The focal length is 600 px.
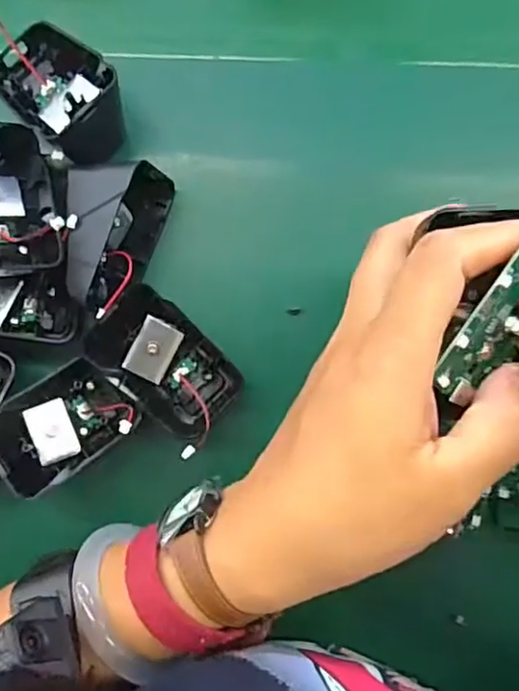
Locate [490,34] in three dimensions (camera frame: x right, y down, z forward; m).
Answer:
(0.313, -0.431, 0.912)

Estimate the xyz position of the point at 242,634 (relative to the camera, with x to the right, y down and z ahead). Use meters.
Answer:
(-0.007, 0.111, 0.229)

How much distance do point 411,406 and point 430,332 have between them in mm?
23

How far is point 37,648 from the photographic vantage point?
0.637ft

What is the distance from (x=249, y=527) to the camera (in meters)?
0.206

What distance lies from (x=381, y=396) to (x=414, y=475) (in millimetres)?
25

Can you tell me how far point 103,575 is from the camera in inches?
9.29

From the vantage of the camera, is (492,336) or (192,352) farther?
(192,352)

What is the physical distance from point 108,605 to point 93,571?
16 millimetres

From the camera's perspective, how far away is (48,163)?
27.0 centimetres

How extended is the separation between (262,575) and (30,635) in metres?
0.083

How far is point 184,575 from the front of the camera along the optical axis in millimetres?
211

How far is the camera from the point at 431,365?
0.197 meters

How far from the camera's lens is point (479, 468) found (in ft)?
0.634

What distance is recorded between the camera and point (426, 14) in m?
0.935

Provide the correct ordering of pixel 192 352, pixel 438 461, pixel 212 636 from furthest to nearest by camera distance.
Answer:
pixel 192 352
pixel 212 636
pixel 438 461

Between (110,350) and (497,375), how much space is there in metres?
0.156

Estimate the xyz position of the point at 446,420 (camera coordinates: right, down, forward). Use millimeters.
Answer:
(59, 25, 206)

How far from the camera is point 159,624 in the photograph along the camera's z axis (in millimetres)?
215

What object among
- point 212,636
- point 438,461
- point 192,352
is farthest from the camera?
point 192,352

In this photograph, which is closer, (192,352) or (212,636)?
(212,636)

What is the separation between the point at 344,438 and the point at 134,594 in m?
0.101
